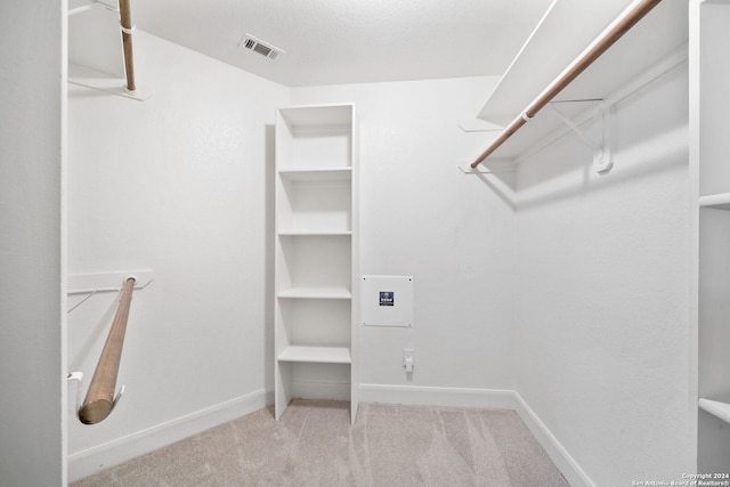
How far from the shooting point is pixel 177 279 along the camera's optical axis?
1444 mm

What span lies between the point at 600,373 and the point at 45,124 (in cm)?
172

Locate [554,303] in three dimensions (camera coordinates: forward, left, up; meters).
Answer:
(1.29, -0.94, -0.30)

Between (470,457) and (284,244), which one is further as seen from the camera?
(284,244)

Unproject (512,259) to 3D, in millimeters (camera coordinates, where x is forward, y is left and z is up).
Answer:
(1693, -962, -104)

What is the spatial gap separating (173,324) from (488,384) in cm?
194

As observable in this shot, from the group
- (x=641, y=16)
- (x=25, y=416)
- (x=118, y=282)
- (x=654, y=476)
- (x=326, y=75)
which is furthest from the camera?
(x=326, y=75)

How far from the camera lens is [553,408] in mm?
1274

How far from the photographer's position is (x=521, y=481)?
1.17 metres

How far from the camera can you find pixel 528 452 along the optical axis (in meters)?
1.32

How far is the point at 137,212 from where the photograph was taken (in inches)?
52.7

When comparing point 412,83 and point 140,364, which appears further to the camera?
point 412,83

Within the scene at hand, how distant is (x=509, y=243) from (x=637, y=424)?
3.38 ft

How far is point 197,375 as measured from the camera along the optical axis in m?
1.50

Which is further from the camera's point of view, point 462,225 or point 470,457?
point 462,225

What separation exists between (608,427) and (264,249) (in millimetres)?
1850

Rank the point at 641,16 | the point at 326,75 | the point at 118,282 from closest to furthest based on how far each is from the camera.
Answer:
the point at 641,16 < the point at 118,282 < the point at 326,75

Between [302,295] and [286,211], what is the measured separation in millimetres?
557

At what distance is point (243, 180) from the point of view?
1645 mm

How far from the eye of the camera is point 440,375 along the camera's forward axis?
1724 mm

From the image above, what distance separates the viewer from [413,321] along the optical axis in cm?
174

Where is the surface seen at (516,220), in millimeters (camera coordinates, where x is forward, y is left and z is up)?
(1688, -982, 148)

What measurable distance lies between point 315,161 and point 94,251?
127 centimetres
